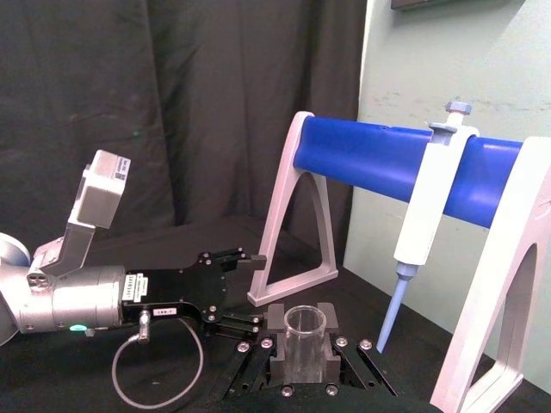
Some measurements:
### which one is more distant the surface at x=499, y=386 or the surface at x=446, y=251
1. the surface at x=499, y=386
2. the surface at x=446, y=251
2. the surface at x=446, y=251

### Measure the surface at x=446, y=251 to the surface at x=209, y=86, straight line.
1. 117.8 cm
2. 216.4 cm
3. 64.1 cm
3. 64.1 cm

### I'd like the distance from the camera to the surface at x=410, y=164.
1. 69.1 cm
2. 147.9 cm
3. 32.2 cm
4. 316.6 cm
3. 32.2 cm

